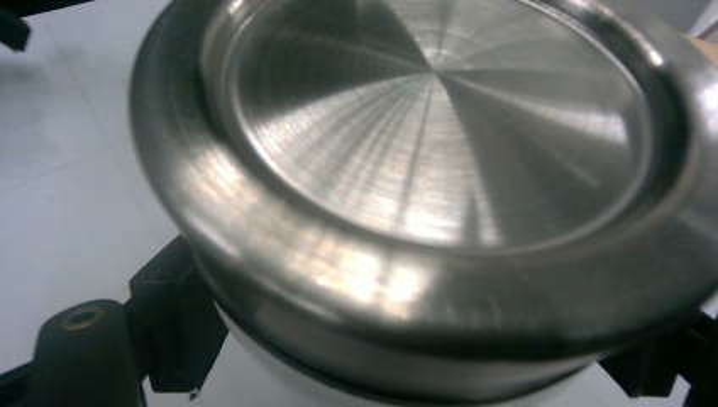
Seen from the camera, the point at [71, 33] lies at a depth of 343 mm.
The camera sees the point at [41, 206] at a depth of 219 mm.
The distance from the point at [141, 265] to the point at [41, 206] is 86 mm.
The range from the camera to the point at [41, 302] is 181 mm.
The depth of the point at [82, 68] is 309 mm.
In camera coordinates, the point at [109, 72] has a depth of 306 mm.
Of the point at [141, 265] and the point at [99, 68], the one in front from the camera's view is the point at [141, 265].
